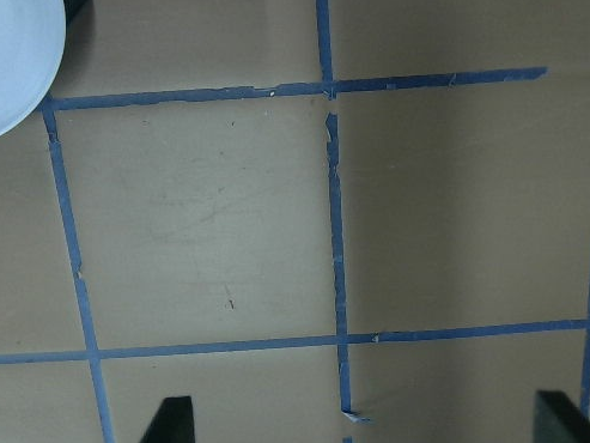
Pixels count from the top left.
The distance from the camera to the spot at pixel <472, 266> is 514 millimeters.
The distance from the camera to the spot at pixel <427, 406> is 559 millimeters.
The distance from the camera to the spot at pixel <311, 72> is 466 millimeters.
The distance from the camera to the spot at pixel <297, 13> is 453 millimeters.
